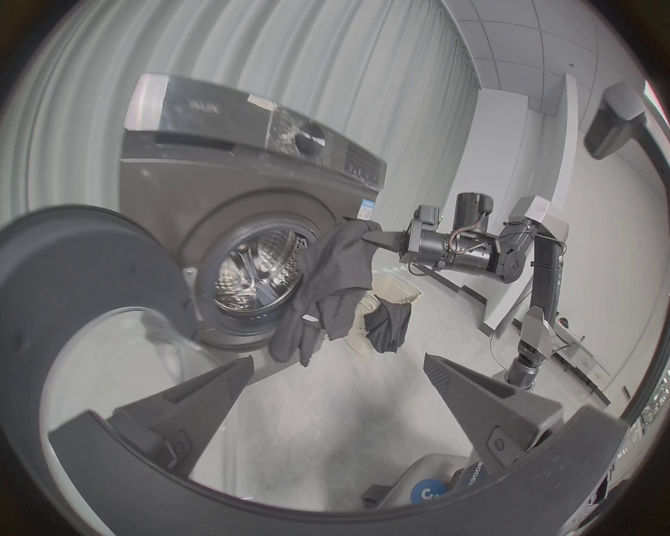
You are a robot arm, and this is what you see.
1. Please tell me the depth of the cream perforated plastic laundry basket at (x=402, y=293) as seen from the camera. Roughly is fine. Answer in a sentence.
The depth of the cream perforated plastic laundry basket at (x=402, y=293) is 1.04 m.
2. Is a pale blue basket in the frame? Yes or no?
No.
3. The grey front-loading washing machine at (x=208, y=181) — depth? Roughly is fine. Answer in a sentence.
The camera is separated from the grey front-loading washing machine at (x=208, y=181) by 0.23 m.
4. Is the surface at (x=267, y=192) or the surface at (x=186, y=296) the nearer one? Answer in a sentence.
Looking at the surface at (x=267, y=192) and the surface at (x=186, y=296), what sits nearer the lens is the surface at (x=186, y=296).
